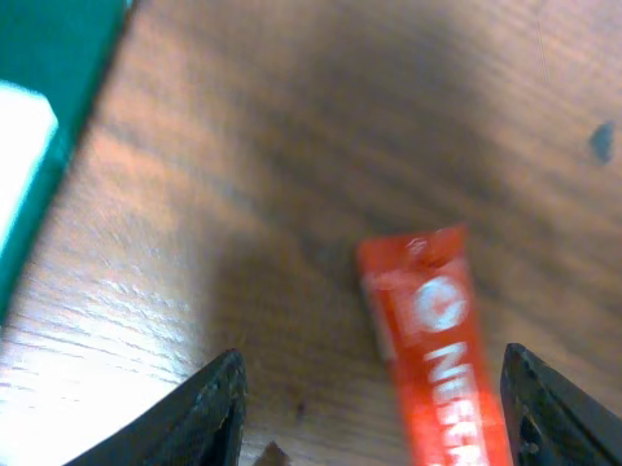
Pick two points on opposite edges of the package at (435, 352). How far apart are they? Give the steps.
Actual size ≈ 3.0 cm
Edge pixels: (389, 362), (481, 343)
Size in the image = √((481 - 389)² + (362 - 343)²) = 94 px
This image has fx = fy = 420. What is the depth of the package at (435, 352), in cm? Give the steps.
Depth = focal length · actual size / size in the image = 420 · 3.0 / 94 = 13.4 cm
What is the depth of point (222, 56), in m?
0.126
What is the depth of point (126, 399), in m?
0.108
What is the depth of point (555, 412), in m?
0.067
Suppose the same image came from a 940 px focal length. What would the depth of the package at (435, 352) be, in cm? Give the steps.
Depth = focal length · actual size / size in the image = 940 · 3.0 / 94 = 30.0 cm
